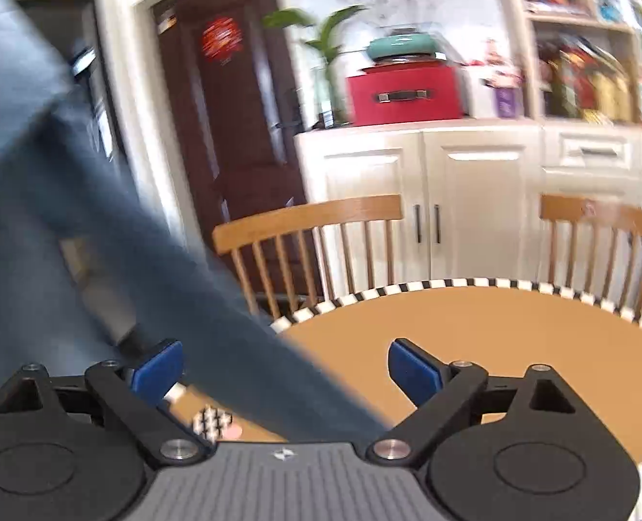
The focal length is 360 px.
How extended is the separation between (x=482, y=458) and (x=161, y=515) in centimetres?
5.4

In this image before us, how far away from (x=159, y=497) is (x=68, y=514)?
16 millimetres

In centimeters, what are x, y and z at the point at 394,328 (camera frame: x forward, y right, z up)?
(57.7, 12.1, -11.0)

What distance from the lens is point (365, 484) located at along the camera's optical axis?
0.163 feet

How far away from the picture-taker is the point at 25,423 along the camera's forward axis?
0.161 feet

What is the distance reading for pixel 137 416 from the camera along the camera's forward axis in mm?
64

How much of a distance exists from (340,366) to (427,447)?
19.01 inches

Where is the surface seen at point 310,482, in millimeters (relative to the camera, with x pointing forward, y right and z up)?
(50, -1, -36)

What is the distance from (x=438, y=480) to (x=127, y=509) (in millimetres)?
49

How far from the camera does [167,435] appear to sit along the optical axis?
59 mm

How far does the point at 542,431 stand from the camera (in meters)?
0.056

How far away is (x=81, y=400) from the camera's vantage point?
0.075 m

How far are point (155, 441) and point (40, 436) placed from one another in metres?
0.024

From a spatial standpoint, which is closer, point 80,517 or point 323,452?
point 80,517

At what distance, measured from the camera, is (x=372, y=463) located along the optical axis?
0.056 m

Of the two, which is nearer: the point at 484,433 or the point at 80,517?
the point at 80,517

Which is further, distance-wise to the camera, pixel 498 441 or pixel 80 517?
pixel 498 441

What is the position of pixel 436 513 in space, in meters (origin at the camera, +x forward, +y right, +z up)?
(0.043, 0.018, -0.038)

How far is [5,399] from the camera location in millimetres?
57

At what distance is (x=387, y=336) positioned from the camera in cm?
56.5
